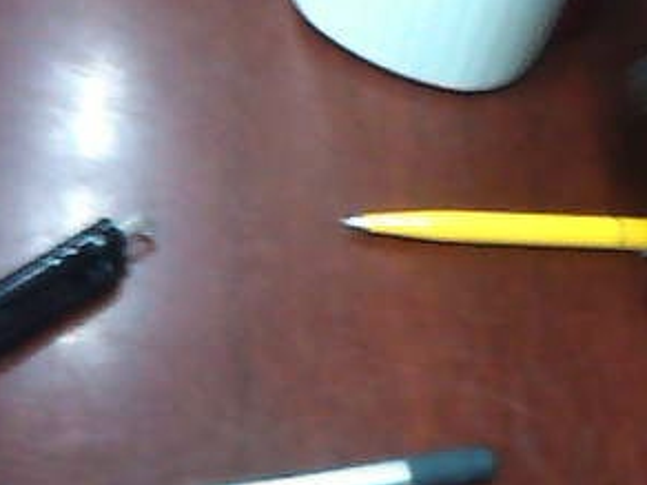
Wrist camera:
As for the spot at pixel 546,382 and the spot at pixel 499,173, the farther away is the spot at pixel 499,173.
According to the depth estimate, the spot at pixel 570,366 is 26.8cm from the camera.
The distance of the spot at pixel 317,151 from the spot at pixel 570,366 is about 9.7cm.
